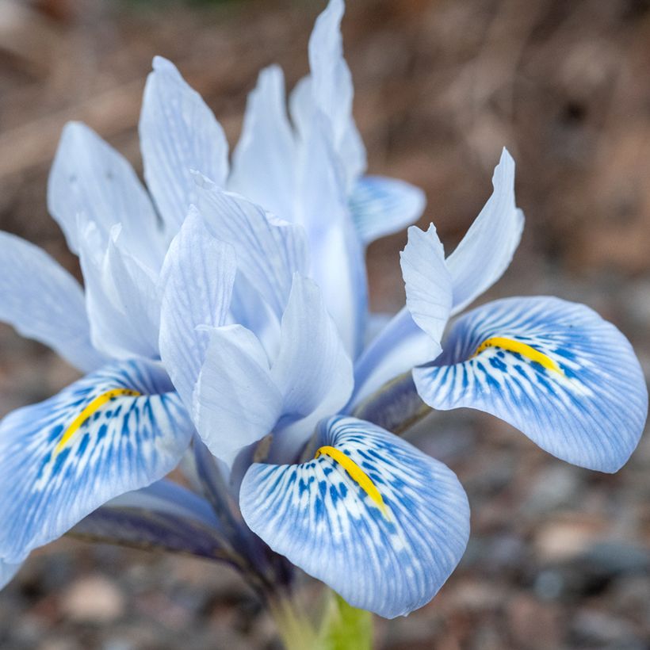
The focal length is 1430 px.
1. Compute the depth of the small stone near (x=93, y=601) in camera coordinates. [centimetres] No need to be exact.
25 centimeters
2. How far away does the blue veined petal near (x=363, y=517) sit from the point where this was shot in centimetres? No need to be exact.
15 centimeters
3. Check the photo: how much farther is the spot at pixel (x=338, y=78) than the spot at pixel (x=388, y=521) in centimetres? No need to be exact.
4 centimeters
